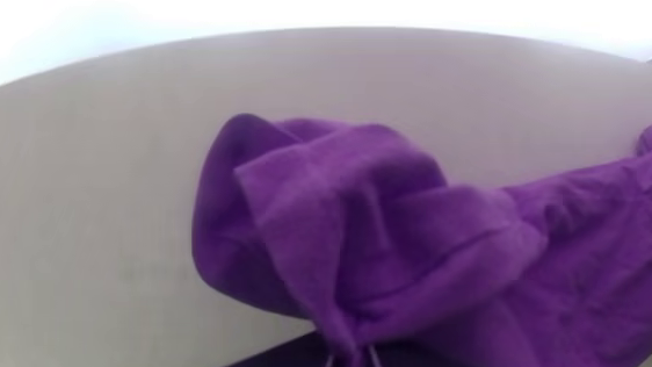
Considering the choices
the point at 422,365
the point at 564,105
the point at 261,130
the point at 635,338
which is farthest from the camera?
the point at 564,105

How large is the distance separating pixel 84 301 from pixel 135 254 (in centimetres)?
3.9

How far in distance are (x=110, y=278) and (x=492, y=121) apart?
0.894 ft

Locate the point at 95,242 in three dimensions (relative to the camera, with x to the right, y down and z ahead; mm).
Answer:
(-125, 28, 189)

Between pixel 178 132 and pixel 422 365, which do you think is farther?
pixel 178 132

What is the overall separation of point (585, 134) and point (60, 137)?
0.406m

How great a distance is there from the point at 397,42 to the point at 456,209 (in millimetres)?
207

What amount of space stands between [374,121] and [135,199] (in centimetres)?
15.1

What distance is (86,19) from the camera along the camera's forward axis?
0.439m

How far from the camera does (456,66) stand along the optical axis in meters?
0.284

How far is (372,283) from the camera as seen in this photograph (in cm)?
9.6

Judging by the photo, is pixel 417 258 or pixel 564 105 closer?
pixel 417 258

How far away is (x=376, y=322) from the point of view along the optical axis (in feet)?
0.295

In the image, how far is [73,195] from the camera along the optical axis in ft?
0.631

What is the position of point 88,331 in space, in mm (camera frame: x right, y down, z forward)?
(-128, 74, 175)

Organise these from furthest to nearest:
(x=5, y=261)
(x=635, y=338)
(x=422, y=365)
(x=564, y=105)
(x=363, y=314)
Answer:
1. (x=564, y=105)
2. (x=635, y=338)
3. (x=5, y=261)
4. (x=363, y=314)
5. (x=422, y=365)

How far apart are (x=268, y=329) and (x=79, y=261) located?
11.1cm

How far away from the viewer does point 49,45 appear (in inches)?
17.59

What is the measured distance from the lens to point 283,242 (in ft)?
0.305

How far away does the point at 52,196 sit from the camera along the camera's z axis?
0.189 m

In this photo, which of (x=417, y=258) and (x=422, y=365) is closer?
(x=422, y=365)

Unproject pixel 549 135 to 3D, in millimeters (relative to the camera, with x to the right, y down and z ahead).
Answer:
(183, -44, 293)

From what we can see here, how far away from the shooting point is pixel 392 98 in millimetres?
260
